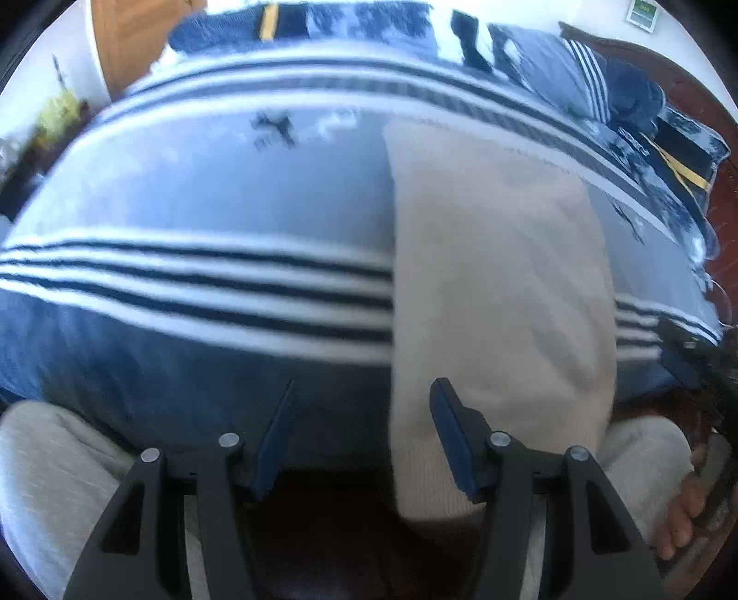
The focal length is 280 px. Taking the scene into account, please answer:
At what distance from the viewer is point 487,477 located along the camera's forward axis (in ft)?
0.206

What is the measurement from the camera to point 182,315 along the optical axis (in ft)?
0.617

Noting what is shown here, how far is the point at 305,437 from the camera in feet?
0.543

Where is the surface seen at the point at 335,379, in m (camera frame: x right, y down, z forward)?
(-0.019, 0.045, 0.183)

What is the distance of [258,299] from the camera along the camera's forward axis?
199 mm

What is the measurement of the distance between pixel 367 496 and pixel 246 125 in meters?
0.418

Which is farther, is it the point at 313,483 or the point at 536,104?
the point at 536,104

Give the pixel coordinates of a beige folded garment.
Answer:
[498, 286]

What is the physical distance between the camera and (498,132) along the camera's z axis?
0.367 m

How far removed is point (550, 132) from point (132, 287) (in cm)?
76.0

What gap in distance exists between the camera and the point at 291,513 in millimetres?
144

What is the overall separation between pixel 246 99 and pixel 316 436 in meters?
0.467

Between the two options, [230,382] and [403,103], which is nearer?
[230,382]

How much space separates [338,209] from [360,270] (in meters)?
0.062

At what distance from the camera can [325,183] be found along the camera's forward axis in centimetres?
24.8

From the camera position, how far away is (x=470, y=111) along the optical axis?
385 millimetres

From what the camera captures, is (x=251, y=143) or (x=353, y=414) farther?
(x=251, y=143)

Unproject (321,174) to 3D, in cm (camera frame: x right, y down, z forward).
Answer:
(-4.1, -13.1, 25.2)
